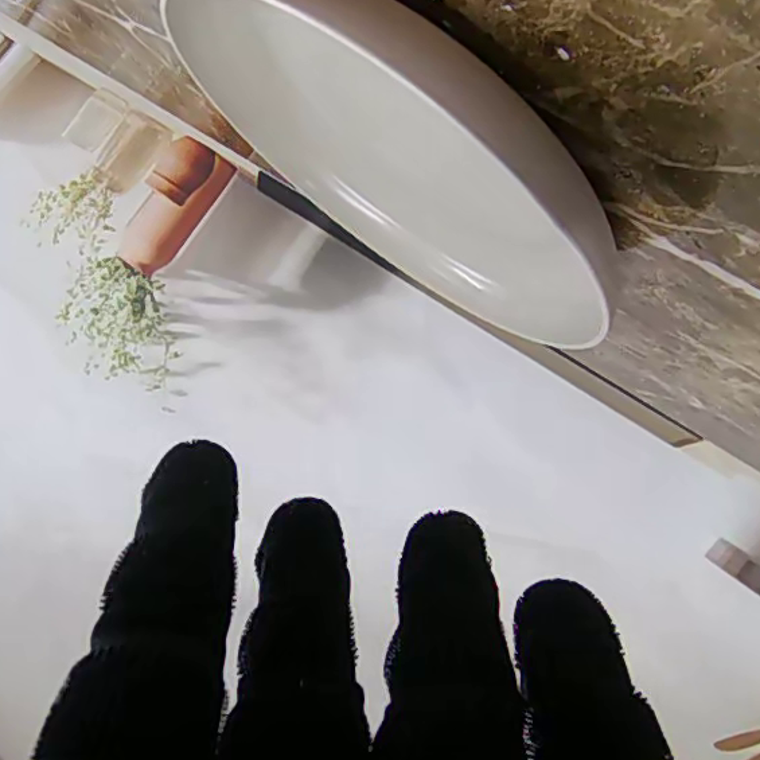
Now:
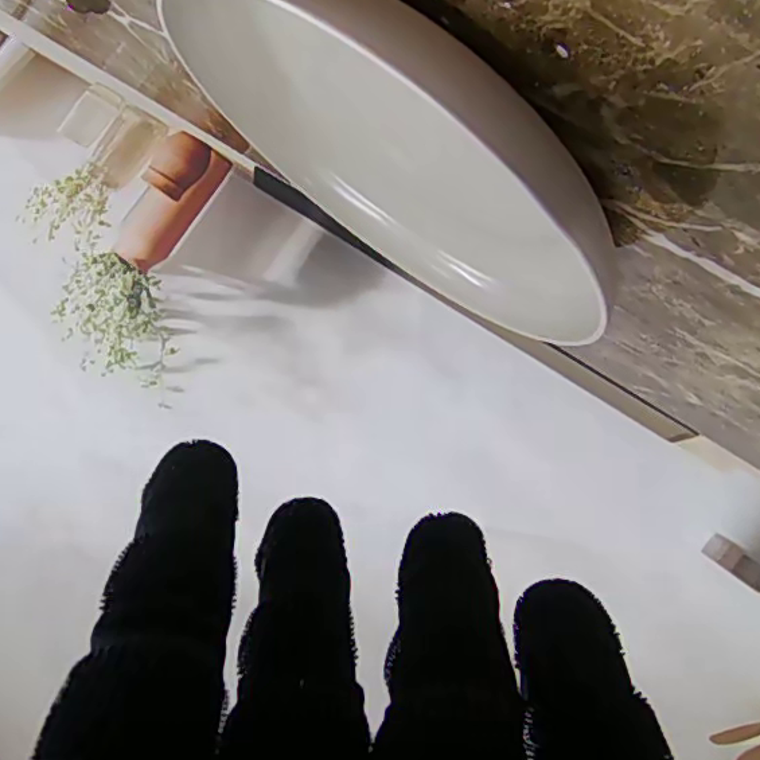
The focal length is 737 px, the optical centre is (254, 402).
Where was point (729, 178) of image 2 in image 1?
[731, 180]
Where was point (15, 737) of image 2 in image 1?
[16, 737]
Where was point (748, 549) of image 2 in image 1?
[753, 554]
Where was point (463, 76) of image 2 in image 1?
[465, 78]
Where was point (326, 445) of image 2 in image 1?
[329, 448]
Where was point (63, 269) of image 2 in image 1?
[68, 273]
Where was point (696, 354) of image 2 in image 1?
[699, 357]
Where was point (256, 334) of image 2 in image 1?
[259, 338]
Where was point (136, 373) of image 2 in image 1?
[140, 377]
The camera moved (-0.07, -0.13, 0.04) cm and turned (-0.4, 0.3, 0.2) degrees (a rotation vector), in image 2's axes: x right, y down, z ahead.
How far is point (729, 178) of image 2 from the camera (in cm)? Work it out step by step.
In image 1: (731, 180)
Lens distortion: small
Corrected for the turn = (731, 180) rotated by (0.4, -0.3, -0.2) degrees = (726, 173)
Shift in y = 173 - 178 = -5 px, too small to triangulate
Estimated depth ≈ 22.7 cm
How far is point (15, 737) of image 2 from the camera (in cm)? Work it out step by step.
In image 1: (16, 737)
Lens distortion: small
Corrected for the turn = (16, 737) rotated by (0.4, -0.3, -0.2) degrees = (14, 732)
Shift in y = 732 - 737 = -5 px, too small to triangulate
Estimated depth ≈ 73.3 cm
